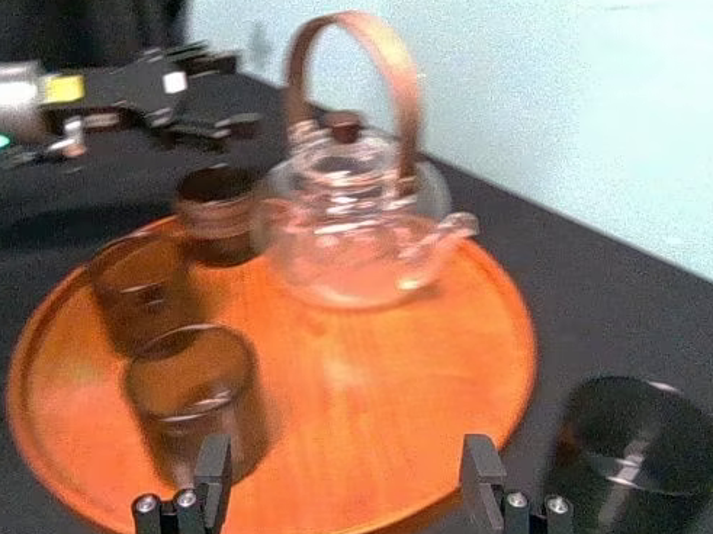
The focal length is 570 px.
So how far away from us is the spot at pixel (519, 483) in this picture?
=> 0.293 m
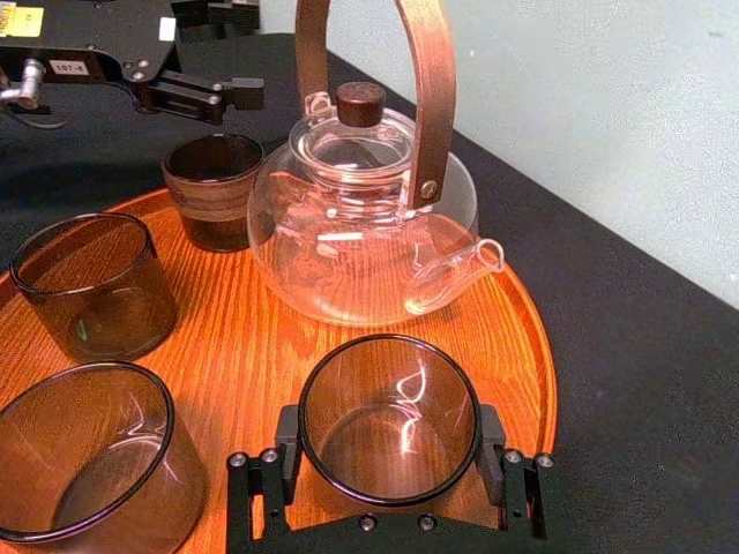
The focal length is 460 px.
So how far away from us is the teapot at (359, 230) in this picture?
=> 0.238 m
